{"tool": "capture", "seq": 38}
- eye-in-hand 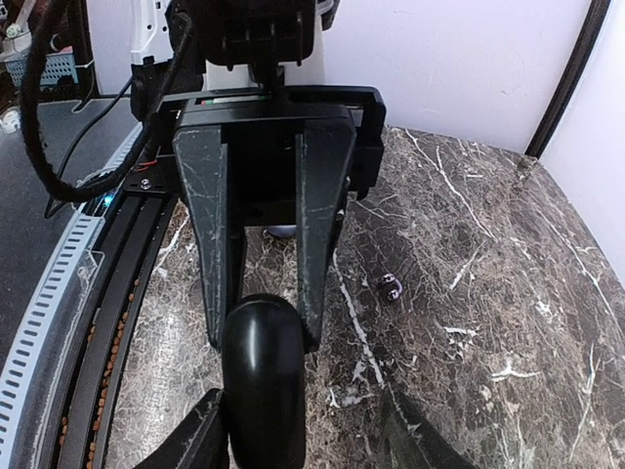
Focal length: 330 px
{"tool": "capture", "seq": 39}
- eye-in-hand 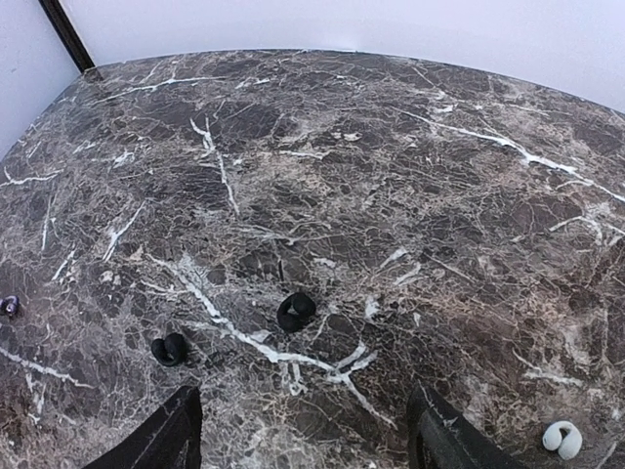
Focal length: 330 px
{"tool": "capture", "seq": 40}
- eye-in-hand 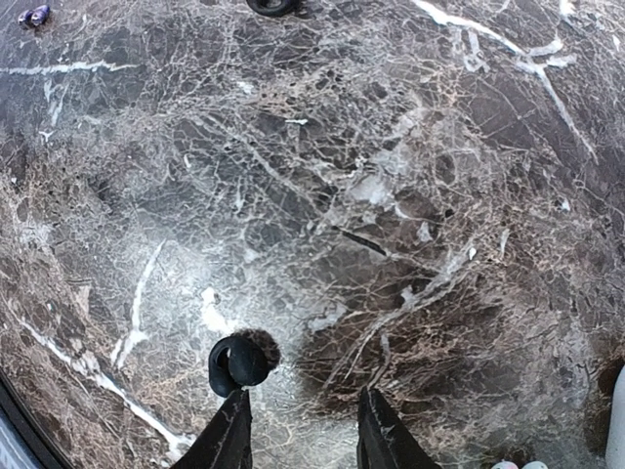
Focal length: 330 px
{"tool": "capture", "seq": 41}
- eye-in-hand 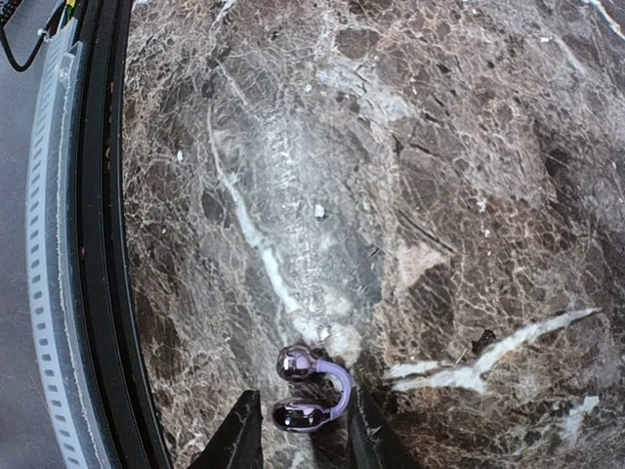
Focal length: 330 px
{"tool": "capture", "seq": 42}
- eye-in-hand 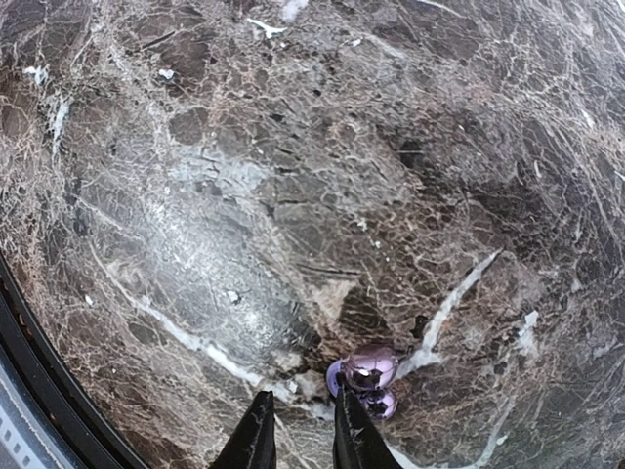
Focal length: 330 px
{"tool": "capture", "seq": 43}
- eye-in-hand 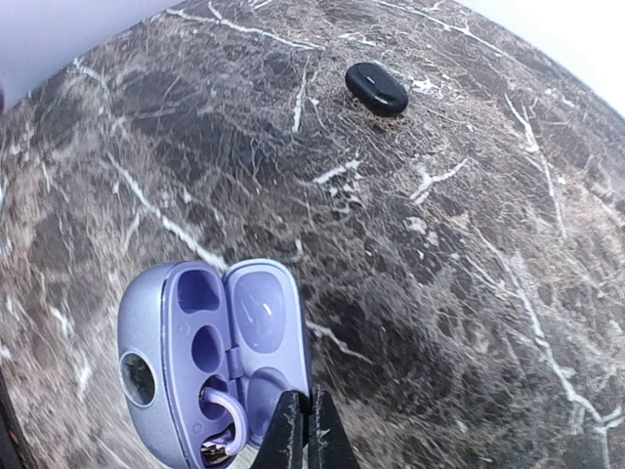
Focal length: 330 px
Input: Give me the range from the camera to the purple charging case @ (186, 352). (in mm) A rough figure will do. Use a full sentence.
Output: The estimated depth of the purple charging case @ (186, 352) from the camera is 79 mm.
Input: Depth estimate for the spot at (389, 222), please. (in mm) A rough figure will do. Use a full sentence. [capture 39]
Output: The estimated depth of the spot at (389, 222) from the camera is 244 mm.
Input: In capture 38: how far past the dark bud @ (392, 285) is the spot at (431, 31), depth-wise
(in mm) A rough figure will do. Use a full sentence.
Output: Relative to the camera, the spot at (431, 31) is deeper than the dark bud @ (392, 285) by 173 mm.
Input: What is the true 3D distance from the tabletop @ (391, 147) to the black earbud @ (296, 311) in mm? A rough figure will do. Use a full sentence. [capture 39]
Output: Between the tabletop @ (391, 147) and the black earbud @ (296, 311), the distance is 170 mm.
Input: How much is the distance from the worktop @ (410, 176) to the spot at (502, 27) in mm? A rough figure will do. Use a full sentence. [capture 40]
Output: The worktop @ (410, 176) and the spot at (502, 27) sit about 83 mm from each other.
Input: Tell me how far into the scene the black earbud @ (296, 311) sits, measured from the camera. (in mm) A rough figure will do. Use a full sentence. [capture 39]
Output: The camera is separated from the black earbud @ (296, 311) by 208 mm.
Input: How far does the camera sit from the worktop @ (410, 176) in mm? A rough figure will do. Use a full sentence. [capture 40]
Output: From the look of it, the worktop @ (410, 176) is 115 mm from the camera.
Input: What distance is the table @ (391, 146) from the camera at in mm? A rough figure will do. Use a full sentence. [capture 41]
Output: The distance from the camera to the table @ (391, 146) is 105 mm.
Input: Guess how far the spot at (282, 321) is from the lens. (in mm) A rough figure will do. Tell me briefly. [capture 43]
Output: The depth of the spot at (282, 321) is 96 mm.
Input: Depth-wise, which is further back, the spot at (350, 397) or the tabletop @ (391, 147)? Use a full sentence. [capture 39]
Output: Between the spot at (350, 397) and the tabletop @ (391, 147), the object deeper in the scene is the tabletop @ (391, 147).
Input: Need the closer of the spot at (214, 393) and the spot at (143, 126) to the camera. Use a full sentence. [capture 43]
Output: Between the spot at (214, 393) and the spot at (143, 126), the one closer to the camera is the spot at (214, 393).
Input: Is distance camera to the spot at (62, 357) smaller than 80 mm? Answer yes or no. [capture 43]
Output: No
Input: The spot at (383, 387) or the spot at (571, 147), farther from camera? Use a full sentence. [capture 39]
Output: Between the spot at (383, 387) and the spot at (571, 147), the object deeper in the scene is the spot at (571, 147).
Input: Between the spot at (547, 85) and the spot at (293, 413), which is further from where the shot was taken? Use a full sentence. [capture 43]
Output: Between the spot at (293, 413) and the spot at (547, 85), the object deeper in the scene is the spot at (547, 85).
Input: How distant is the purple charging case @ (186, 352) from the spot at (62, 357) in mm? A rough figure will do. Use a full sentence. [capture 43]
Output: The distance separating the spot at (62, 357) and the purple charging case @ (186, 352) is roughly 188 mm.
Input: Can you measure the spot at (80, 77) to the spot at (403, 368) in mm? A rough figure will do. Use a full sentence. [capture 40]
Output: The spot at (80, 77) and the spot at (403, 368) sit about 230 mm from each other.
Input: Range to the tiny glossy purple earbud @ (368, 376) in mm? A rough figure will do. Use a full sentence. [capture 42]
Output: Measured from the camera, the tiny glossy purple earbud @ (368, 376) is 99 mm away.
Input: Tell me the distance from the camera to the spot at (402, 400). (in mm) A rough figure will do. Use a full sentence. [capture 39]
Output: Measured from the camera, the spot at (402, 400) is 176 mm away.
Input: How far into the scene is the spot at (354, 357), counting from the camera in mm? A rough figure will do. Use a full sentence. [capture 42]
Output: The range from the camera to the spot at (354, 357) is 105 mm.
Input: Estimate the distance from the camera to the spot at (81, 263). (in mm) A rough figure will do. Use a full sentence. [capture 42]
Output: The image puts the spot at (81, 263) at a depth of 128 mm.
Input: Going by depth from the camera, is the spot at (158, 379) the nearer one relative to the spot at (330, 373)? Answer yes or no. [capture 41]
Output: No
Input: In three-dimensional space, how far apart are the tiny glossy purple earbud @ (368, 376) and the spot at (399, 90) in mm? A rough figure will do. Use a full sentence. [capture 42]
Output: The tiny glossy purple earbud @ (368, 376) and the spot at (399, 90) are 100 mm apart.
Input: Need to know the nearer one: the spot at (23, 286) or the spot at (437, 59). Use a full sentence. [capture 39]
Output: Depth-wise, of the spot at (23, 286) and the spot at (437, 59), the nearer is the spot at (23, 286).
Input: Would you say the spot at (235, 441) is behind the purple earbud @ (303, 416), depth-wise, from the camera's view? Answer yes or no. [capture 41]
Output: No
